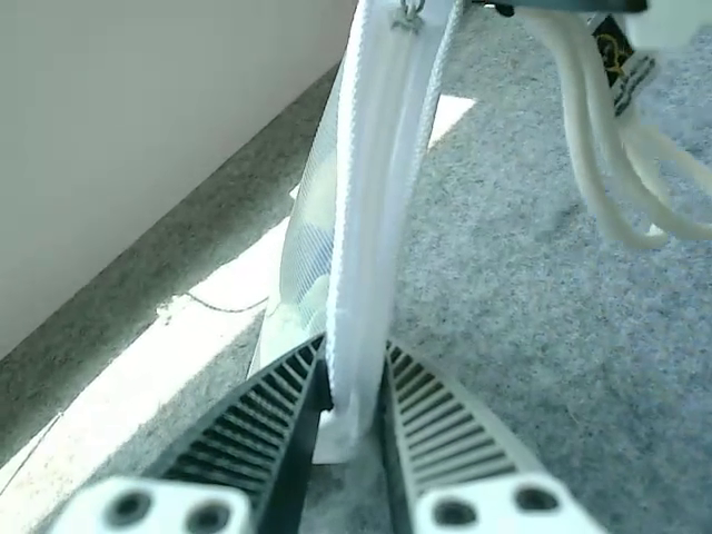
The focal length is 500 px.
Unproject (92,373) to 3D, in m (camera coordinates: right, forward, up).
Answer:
(-0.181, 0.347, -0.073)

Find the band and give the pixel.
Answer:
[358, 278]

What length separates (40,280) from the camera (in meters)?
0.42

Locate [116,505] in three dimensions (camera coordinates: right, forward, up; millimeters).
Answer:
(-35, 73, -35)

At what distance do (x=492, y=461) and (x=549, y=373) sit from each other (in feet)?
0.52

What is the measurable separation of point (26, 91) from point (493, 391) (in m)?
0.38

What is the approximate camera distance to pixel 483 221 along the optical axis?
302mm

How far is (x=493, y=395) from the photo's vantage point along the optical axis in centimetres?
23.1

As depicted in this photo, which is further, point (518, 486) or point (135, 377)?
point (135, 377)

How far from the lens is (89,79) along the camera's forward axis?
38.9 centimetres

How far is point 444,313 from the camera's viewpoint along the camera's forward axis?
0.27 metres

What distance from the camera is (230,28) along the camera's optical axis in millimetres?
443

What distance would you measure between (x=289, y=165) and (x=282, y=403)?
343 millimetres

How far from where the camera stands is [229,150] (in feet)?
1.59

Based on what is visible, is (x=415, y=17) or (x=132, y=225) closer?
(x=415, y=17)

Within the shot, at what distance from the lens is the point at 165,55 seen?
1.368ft

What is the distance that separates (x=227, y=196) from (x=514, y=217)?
24.4 cm
